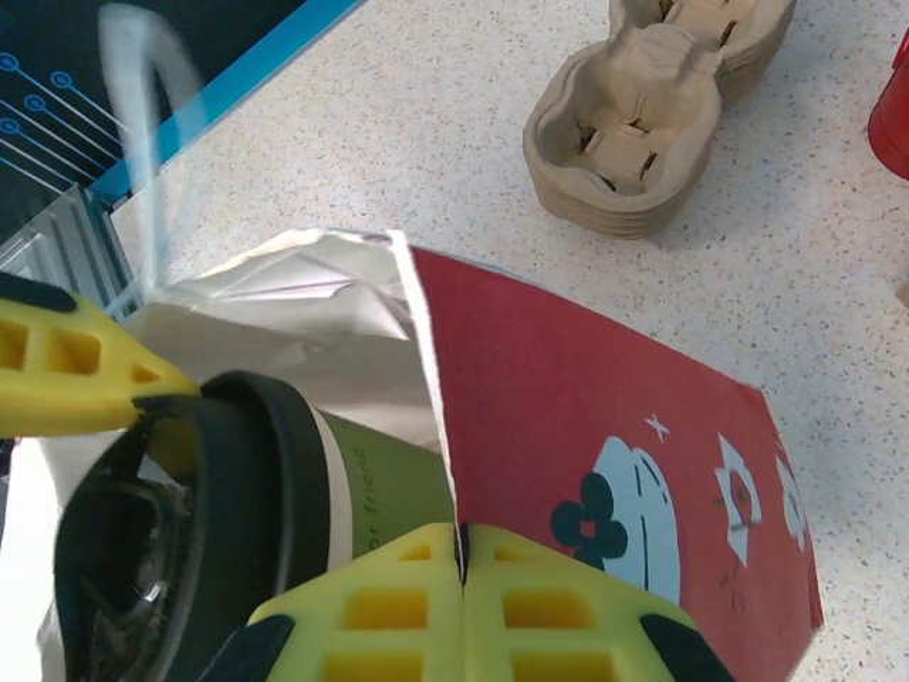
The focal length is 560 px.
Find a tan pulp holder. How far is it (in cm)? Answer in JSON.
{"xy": [619, 128], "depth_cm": 37.7}
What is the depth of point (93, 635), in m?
0.119
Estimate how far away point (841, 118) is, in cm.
38.6
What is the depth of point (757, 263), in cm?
37.6
